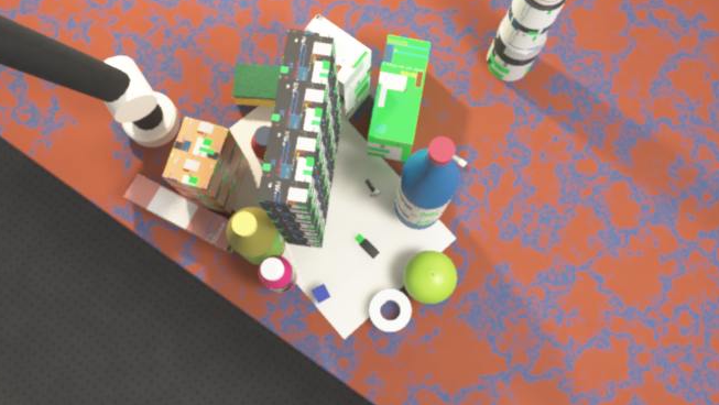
Operator: I'd like the distance from the camera to the box @ (x=206, y=165). (Unit: inches) Return JSON.
Robot: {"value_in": 33.8}
Operator: Checking: how far is the spot at pixel (x=711, y=197) from my camera right now in inches? Return JSON.
Robot: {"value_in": 39.9}
Operator: How far from the camera would you say the bottle @ (x=427, y=184) is in inches? Return JSON.
Robot: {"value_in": 31.1}
Operator: Estimate the camera's range to the spot at pixel (x=494, y=8). (Unit: inches) Return JSON.
Robot: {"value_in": 42.9}
